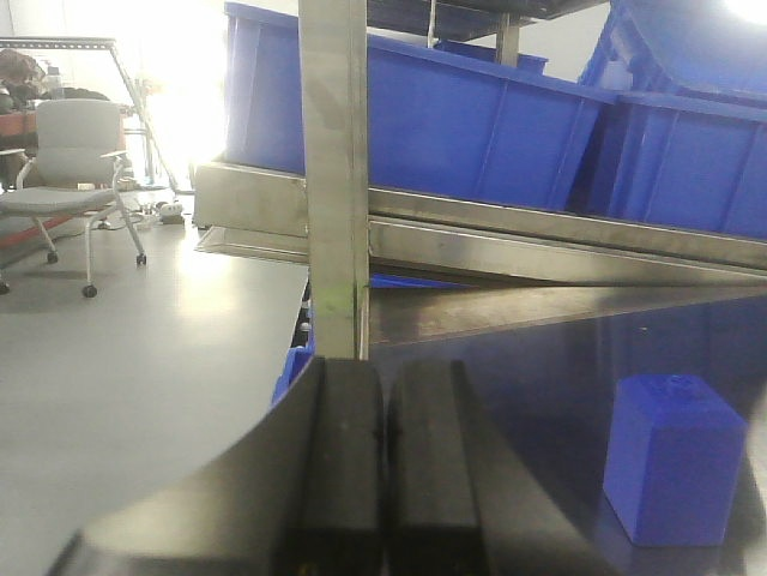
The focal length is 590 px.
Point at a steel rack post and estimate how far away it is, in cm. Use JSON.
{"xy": [333, 181], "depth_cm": 59.7}
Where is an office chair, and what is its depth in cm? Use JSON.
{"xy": [65, 156], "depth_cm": 307.1}
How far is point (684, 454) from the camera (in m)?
0.27
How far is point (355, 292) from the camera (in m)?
0.63
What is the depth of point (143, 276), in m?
2.76
